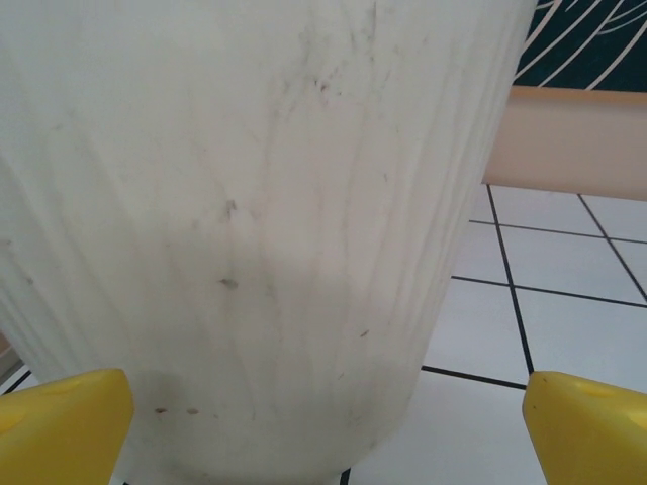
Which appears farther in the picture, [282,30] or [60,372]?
[60,372]

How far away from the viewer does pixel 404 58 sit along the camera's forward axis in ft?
0.266

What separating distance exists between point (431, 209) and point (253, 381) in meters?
0.078

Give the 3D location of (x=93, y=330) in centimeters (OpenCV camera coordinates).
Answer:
(-6.5, 2.4, 11.3)

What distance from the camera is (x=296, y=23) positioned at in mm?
69

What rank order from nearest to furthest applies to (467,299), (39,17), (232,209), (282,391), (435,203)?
(39,17) → (232,209) → (435,203) → (282,391) → (467,299)

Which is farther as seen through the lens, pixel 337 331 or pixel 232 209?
pixel 337 331

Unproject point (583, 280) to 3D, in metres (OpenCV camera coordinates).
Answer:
(0.214, 0.029, 0.323)

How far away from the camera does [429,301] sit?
0.506 ft

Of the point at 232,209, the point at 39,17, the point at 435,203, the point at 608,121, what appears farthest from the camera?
the point at 608,121

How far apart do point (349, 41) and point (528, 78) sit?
0.425m

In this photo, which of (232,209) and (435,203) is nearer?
(232,209)

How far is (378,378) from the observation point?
161mm

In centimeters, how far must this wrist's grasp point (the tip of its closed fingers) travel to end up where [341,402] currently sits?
6.9

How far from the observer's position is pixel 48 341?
0.402 feet

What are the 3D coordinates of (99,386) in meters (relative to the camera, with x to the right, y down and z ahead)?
(-0.046, 0.029, 0.082)

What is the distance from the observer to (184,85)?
71 millimetres

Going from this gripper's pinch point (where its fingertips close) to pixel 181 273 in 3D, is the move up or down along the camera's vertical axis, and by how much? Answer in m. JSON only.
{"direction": "up", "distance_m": 0.027}

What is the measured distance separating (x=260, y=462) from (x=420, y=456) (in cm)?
8.6

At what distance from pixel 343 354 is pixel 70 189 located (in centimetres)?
9.4

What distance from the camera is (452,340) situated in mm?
268

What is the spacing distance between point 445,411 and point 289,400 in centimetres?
12.0

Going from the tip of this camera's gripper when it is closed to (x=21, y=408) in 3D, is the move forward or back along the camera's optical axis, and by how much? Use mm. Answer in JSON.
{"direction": "back", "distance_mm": 23}

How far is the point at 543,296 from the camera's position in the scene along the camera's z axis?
306mm

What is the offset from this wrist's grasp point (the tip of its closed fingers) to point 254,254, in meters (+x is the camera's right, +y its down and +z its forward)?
(-0.018, -0.032, 0.003)

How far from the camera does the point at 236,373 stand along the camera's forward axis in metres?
0.125

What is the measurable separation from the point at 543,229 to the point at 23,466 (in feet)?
1.386
